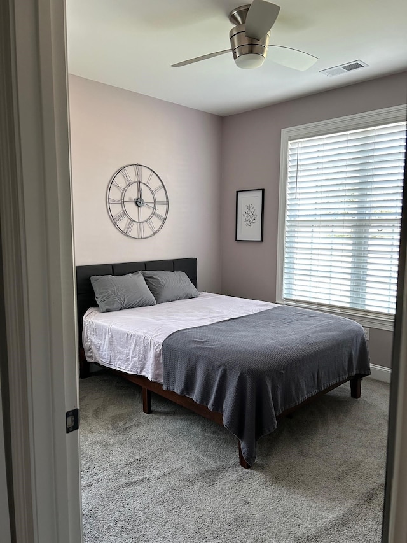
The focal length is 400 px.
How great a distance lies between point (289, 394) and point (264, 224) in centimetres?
264

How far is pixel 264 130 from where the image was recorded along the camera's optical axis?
476 cm

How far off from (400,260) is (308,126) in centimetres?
425

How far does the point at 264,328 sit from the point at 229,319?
370 millimetres

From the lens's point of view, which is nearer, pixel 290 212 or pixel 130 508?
pixel 130 508

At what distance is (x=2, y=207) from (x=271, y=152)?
4.16 metres

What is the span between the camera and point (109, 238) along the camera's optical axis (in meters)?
4.23

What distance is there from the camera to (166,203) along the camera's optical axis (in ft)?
15.5

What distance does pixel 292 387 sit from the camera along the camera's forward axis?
2.62 m

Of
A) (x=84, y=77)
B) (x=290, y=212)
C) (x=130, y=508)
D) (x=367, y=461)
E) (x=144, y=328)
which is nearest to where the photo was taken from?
(x=130, y=508)

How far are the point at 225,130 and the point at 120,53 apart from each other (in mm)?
2146

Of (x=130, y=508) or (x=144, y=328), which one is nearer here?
(x=130, y=508)

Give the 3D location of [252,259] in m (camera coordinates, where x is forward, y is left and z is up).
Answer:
(5.04, -0.61, 0.15)

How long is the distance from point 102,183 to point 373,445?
10.8ft

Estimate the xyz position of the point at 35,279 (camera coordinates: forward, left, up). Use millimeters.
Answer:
(949, 393, -19)

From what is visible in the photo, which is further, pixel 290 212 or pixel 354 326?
pixel 290 212

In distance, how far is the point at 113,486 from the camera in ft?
7.53

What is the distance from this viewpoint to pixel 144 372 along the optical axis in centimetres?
307

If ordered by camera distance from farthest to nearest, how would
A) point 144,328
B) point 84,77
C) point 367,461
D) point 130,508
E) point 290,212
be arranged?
1. point 290,212
2. point 84,77
3. point 144,328
4. point 367,461
5. point 130,508

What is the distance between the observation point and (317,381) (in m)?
2.84

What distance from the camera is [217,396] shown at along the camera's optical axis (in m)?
2.54

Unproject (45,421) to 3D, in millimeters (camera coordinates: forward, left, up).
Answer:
(990, 387, -368)

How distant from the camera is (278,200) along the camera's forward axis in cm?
466
